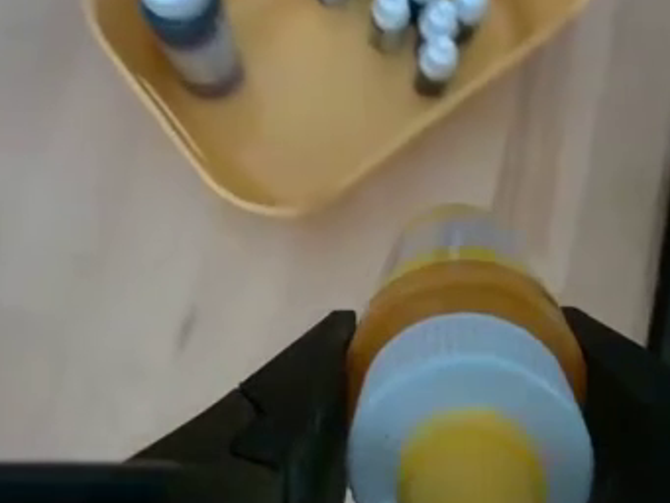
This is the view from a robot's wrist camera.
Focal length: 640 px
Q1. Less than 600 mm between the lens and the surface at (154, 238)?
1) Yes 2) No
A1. 1

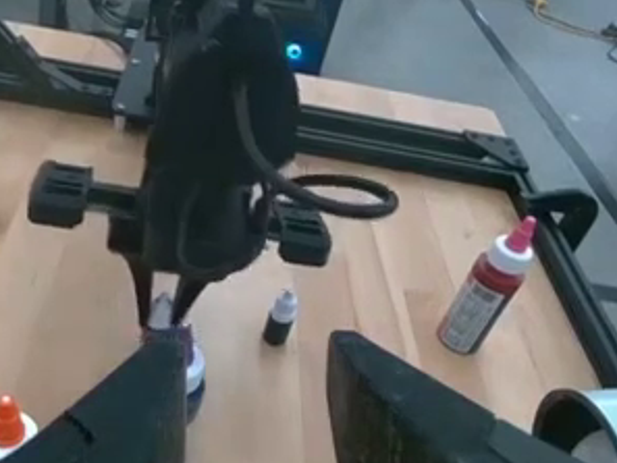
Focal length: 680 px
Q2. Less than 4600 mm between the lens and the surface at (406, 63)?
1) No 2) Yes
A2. 2

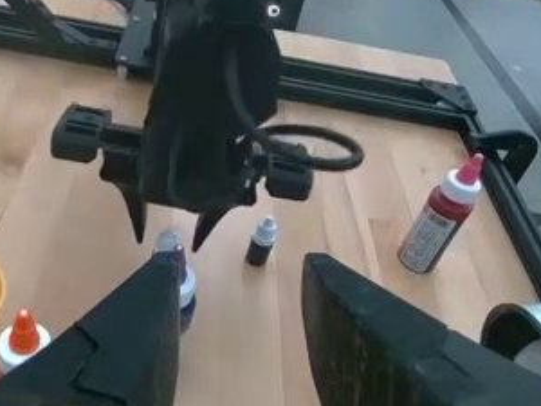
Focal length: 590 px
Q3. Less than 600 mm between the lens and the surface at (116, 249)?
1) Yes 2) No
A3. 1

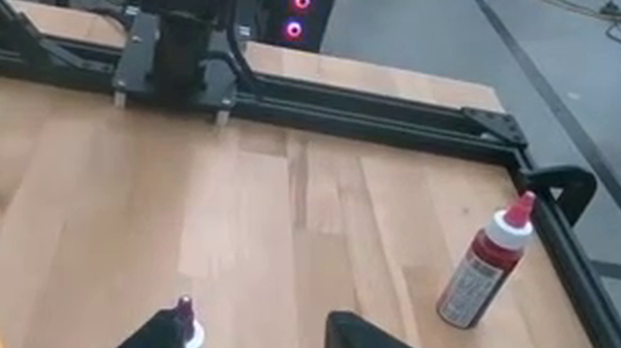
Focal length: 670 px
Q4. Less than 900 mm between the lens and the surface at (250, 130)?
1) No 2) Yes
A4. 2

